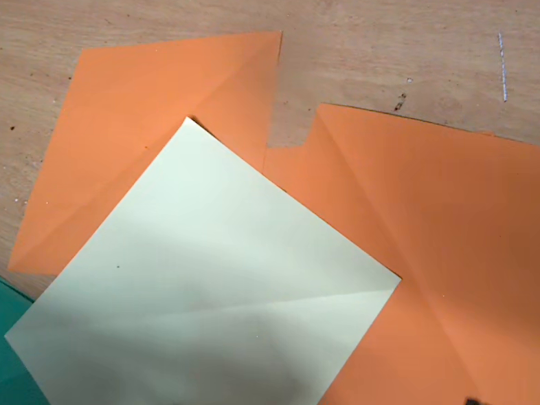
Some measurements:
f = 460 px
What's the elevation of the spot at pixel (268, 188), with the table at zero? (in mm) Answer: It's 0 mm up.
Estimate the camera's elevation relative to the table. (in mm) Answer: The camera is at 274 mm.
